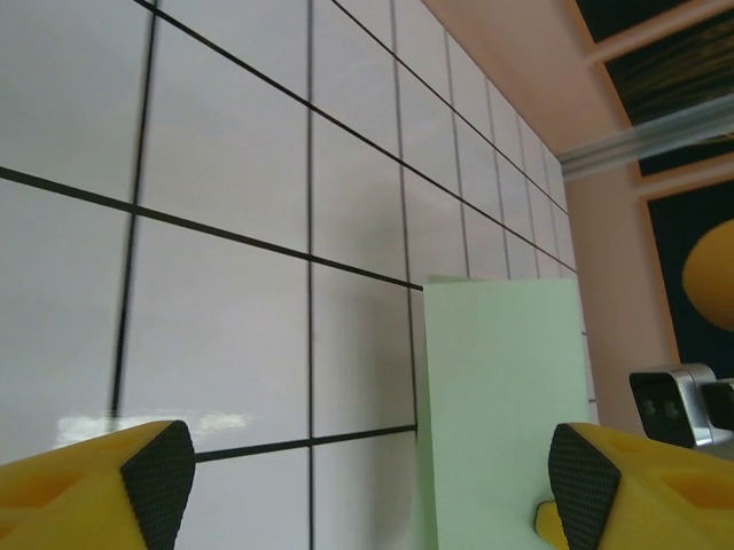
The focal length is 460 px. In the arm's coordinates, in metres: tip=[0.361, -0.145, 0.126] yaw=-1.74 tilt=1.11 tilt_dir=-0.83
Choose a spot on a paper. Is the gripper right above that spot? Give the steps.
Paper: pixel (505, 390)
Spot straight below the gripper: (117, 436)
Gap right in the image ≈ 0.150 m
Gap up in the image ≈ 0.023 m
Image right, in the arm's axes = (cos(yaw), sin(yaw)) = (cos(-1.74), sin(-1.74)) = (-0.168, -0.986)
Image up, in the arm's axes = (-sin(yaw), cos(yaw)) = (0.986, -0.168)
Move = gap right * image right + gap up * image up = 0.150 * (-0.168, -0.986) + 0.023 * (0.986, -0.168) = (-0.003, -0.152) m
Target = tip + move = (0.361, -0.145) + (-0.003, -0.152) = (0.358, -0.297) m
Distance to move = sqrt((-0.003)^2 + (-0.152)^2) = 0.152 m
Lined up (within 0.02 m)? 0.152 >= 0.02, so no
